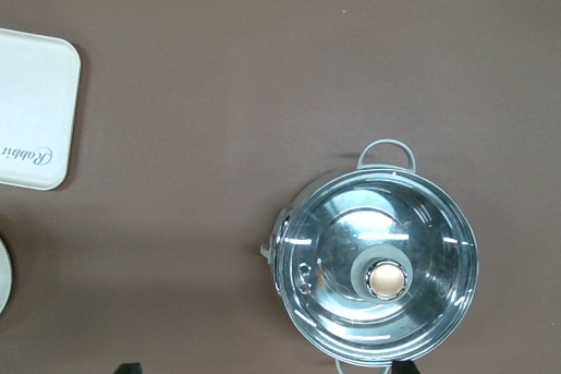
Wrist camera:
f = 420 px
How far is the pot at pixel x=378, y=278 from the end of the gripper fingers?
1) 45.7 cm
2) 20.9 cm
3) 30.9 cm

3) 30.9 cm

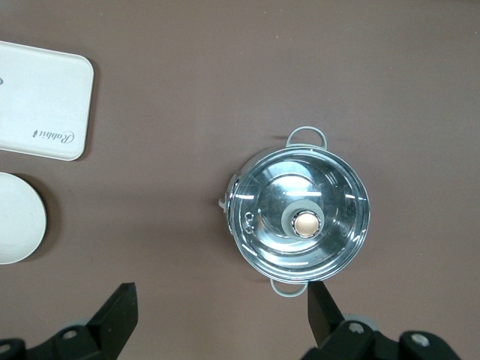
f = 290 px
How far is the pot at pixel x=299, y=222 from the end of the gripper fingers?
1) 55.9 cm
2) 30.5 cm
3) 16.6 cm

2) 30.5 cm

